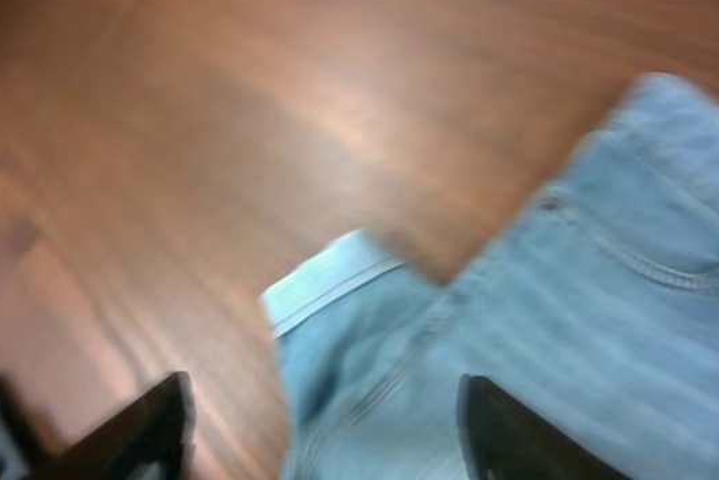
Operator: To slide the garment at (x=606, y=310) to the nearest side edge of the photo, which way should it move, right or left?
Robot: right
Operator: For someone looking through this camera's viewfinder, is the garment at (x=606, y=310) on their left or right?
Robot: right
